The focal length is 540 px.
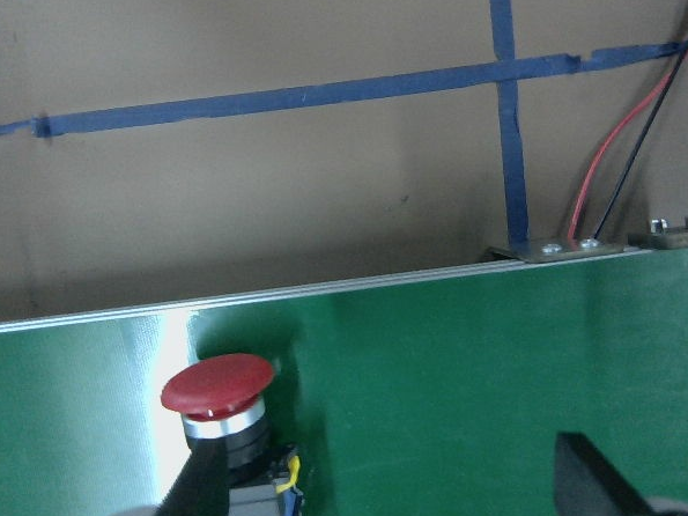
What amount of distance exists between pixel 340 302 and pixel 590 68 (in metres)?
0.171

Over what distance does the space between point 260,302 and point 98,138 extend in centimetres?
13.9

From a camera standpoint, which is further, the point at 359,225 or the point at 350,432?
the point at 359,225

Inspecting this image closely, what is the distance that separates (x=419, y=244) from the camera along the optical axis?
0.270 metres

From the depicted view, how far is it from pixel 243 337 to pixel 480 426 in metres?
0.097

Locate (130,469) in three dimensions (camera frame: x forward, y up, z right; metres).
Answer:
(0.216, -0.084, -0.086)

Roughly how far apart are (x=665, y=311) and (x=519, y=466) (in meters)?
0.080

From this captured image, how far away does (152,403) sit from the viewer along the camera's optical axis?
21.4 centimetres

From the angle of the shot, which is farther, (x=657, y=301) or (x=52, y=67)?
(x=52, y=67)

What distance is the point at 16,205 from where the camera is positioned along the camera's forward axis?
0.279 m

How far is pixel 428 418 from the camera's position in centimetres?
20.8

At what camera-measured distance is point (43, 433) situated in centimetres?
21.7

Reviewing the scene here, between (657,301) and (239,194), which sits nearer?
(657,301)

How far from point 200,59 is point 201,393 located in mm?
169

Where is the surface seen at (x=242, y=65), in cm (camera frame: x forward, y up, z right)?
(26.8, 9.6, -5.1)

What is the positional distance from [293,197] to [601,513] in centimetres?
19.5

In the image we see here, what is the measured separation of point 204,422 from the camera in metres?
0.191

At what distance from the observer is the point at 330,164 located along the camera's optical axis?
0.269 m

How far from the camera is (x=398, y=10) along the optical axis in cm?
26.1

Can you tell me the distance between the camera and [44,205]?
27.9cm

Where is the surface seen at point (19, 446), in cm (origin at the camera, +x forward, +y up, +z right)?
(21.8, -7.6, -13.2)
